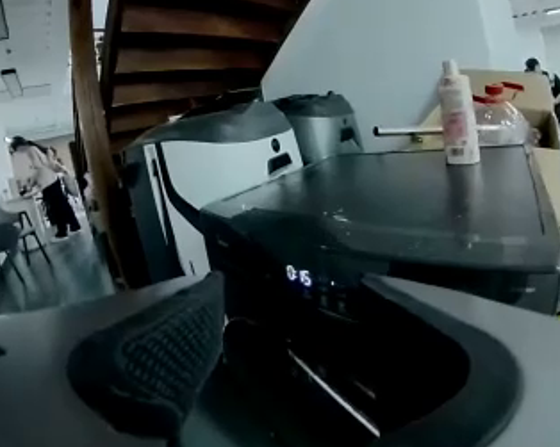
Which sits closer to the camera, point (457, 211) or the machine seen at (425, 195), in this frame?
That's point (457, 211).
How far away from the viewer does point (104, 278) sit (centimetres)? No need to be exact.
Estimated at 218 centimetres.
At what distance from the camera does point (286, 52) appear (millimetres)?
Estimated at 1776 millimetres.
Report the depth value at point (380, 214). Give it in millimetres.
Somewhere near 373 millimetres.
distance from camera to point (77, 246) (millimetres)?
Roughly 3059 millimetres.
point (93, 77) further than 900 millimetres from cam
yep
